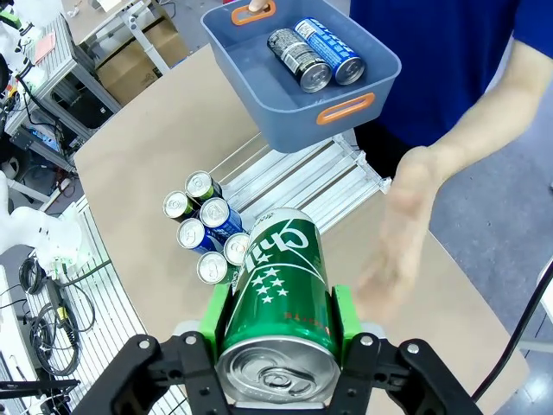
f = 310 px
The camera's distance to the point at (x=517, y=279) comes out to 125.5 cm.
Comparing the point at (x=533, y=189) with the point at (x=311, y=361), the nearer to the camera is the point at (x=311, y=361).
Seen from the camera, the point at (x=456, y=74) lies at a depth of 43.5 cm.
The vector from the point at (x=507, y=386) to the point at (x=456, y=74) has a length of 61.7 cm.
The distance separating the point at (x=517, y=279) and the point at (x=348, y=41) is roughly 154.8 cm.
